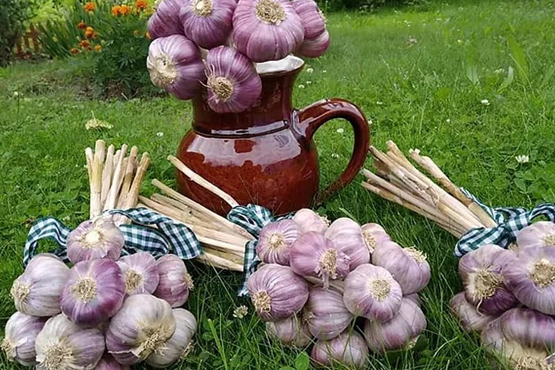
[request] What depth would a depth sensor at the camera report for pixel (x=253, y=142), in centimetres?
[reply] 95 centimeters
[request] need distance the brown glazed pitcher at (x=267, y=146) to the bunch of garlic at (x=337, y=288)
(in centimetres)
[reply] 22 centimeters
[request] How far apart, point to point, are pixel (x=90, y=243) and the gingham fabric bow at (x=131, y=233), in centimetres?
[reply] 7 centimeters
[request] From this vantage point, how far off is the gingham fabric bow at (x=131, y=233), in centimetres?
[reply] 88 centimeters
